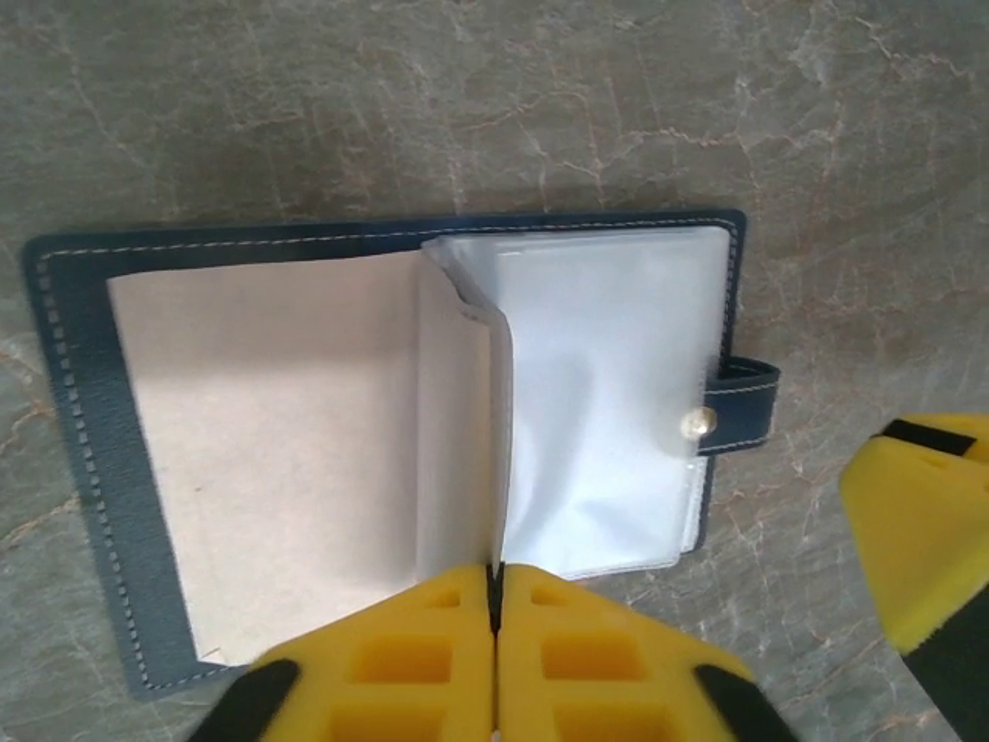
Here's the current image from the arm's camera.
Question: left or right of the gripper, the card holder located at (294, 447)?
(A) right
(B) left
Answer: B

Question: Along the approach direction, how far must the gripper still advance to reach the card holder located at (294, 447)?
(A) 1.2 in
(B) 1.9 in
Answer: B

